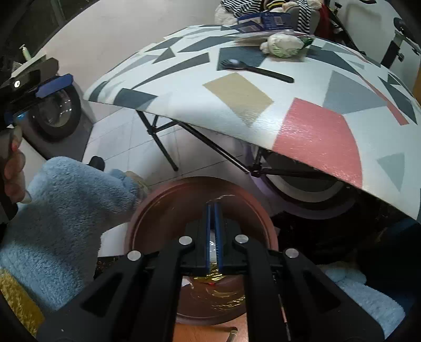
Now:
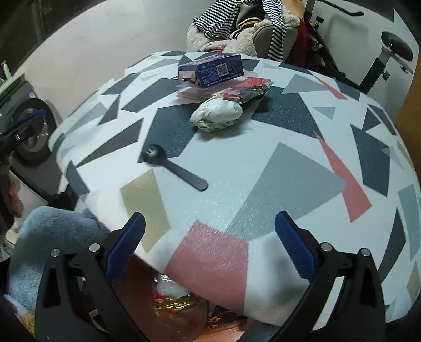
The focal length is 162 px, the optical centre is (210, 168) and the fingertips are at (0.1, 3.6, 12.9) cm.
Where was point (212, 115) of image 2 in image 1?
[283, 41]
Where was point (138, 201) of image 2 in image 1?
[230, 89]
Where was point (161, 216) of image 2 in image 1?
[260, 96]
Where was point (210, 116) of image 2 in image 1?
[280, 42]
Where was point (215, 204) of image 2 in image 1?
[304, 91]
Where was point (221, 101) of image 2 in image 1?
[286, 35]
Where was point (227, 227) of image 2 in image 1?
[322, 104]
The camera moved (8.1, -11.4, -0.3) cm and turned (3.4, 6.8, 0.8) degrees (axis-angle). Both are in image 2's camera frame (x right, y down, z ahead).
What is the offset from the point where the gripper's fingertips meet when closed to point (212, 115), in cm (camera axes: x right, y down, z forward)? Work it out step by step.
Match in image 1: (283, 41)
Lens distortion: too large to triangulate
Estimated depth ≈ 19.1 cm
Right of the camera ≈ 0.2 cm
Down from the camera ≈ -6.6 cm
From the fingertips = (right, down, depth) − fingertips = (0.2, -6.6, 19.1) − (0.1, 3.6, 12.9) = (0.1, -10.2, 6.2) cm
Between the fingers? no
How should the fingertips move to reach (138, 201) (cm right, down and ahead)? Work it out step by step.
Match in image 1: (230, 89)
Lens distortion: too large to triangulate
Estimated depth ≈ 16.8 cm
Right of the camera ≈ -8.2 cm
Down from the camera ≈ 3.7 cm
From the fingertips = (right, down, depth) − fingertips = (-8.2, 3.7, 16.8) − (0.1, 3.6, 12.9) = (-8.3, 0.1, 3.9) cm
Between the fingers? no
